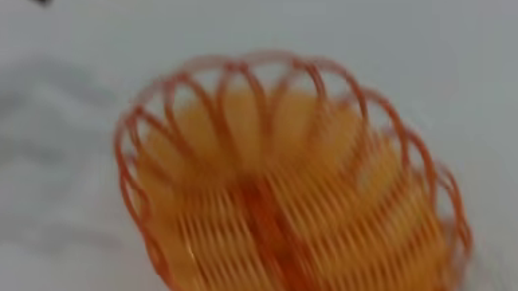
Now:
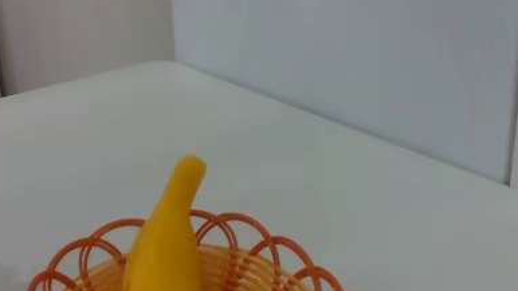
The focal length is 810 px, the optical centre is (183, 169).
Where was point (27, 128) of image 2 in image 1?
out of view
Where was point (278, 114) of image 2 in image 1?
out of view
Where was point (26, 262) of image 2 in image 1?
[109, 71]
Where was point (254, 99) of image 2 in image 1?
out of view
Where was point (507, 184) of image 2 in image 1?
out of view
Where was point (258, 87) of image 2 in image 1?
out of view
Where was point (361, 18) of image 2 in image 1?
out of view
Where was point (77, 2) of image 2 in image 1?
out of view
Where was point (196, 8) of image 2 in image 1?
out of view
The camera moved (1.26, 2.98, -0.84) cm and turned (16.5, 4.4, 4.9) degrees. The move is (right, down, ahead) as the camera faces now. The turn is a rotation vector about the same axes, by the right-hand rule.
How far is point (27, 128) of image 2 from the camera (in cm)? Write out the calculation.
Match in image 1: out of view, so can't triangulate
Estimated depth ≈ 66.5 cm
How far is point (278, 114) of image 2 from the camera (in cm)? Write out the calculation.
Match in image 1: out of view, so can't triangulate
Estimated depth ≈ 64.6 cm
